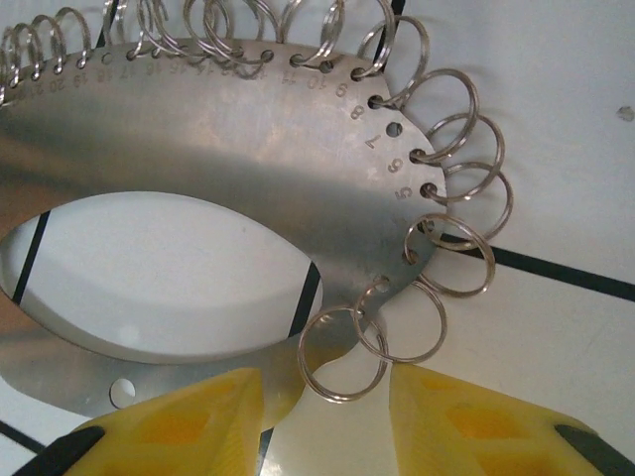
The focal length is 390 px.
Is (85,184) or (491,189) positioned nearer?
(491,189)

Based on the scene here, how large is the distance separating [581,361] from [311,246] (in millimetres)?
71

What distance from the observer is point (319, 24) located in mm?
117

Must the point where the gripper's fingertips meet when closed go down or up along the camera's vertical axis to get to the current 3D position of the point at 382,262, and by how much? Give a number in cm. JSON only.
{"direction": "up", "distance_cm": 2.9}

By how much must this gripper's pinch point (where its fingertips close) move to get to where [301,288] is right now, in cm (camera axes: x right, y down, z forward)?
(-0.7, -2.2, 1.6)

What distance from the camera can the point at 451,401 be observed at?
0.073m

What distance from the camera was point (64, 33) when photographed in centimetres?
14.3

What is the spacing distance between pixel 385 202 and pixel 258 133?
1.66 inches

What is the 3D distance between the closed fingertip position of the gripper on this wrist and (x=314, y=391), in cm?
1.4

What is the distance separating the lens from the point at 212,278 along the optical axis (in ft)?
0.383

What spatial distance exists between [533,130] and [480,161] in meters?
0.015

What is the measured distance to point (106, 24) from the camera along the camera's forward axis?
5.43 inches

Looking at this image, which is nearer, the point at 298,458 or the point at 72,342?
the point at 298,458

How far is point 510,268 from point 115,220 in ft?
0.390

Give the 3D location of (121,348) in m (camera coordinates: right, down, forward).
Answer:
(-0.061, 0.033, 0.122)

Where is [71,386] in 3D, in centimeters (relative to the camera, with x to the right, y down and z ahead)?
(-7.9, 4.6, 12.5)

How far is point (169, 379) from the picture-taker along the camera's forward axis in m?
0.116

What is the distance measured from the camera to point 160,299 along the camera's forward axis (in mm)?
120

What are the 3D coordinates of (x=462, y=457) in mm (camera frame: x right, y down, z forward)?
(21, 31, 55)

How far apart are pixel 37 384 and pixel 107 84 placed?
10.1 centimetres

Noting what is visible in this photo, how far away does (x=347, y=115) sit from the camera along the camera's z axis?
0.355ft

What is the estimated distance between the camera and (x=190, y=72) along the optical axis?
119 millimetres

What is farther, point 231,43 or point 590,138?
point 231,43

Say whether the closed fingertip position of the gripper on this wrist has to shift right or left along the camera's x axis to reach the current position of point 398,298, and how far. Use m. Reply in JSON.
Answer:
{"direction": "right", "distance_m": 0.019}

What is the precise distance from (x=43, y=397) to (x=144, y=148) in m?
0.088
